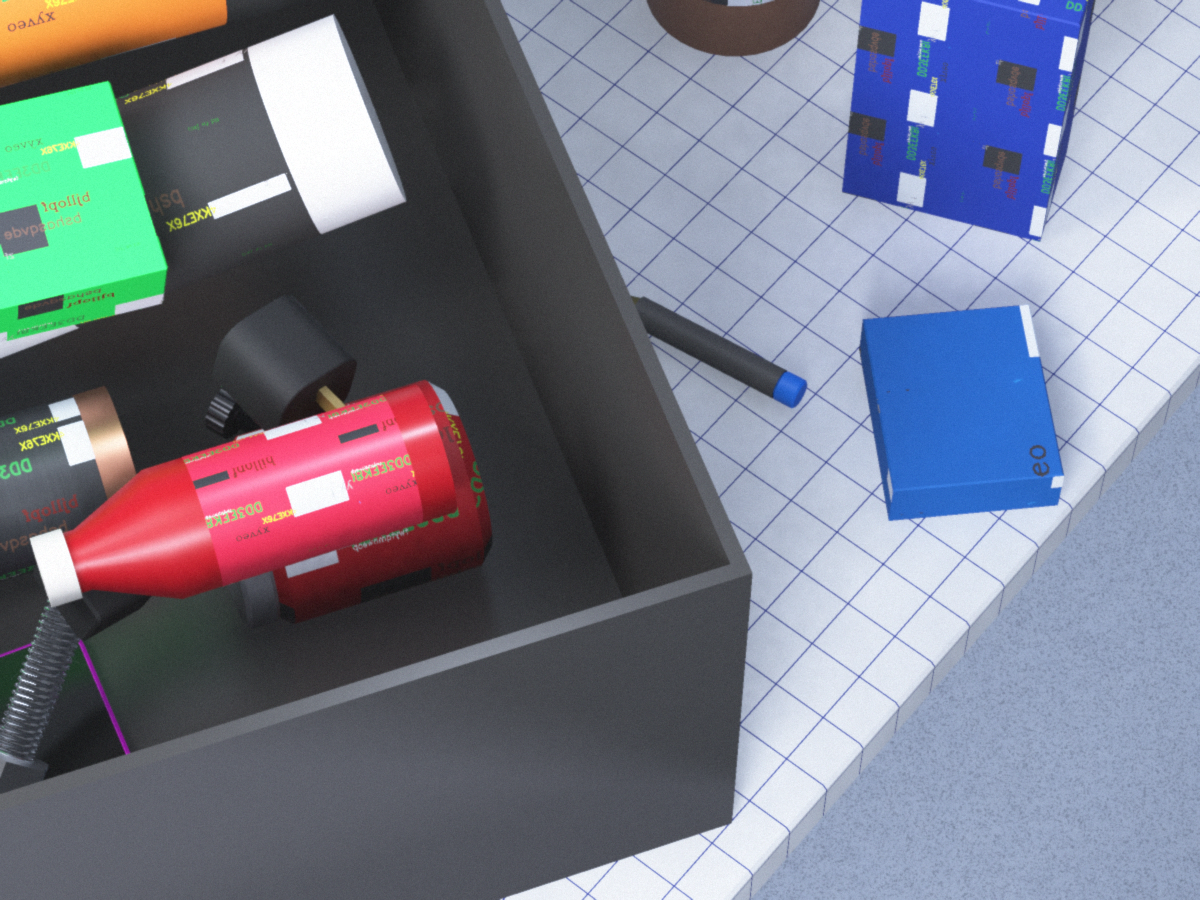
Less than 200 centimetres between the lens and the bottle near x=258, y=504? (Y/N) Y
Could you estimate how far the plug near x=283, y=365 is from the camera, in cm? A rough figure will do. Don't use digits. one hundred sixty-three centimetres
I'm checking: the bolt near x=34, y=701 further than 200 centimetres from the camera? (Y/N) N
Depth reading at the marker near x=720, y=353, in cm? A rough figure will do. Don't use digits. one hundred seventy-seven centimetres
Which is further into the scene, point x=858, y=56 or point x=1006, y=877? point x=1006, y=877
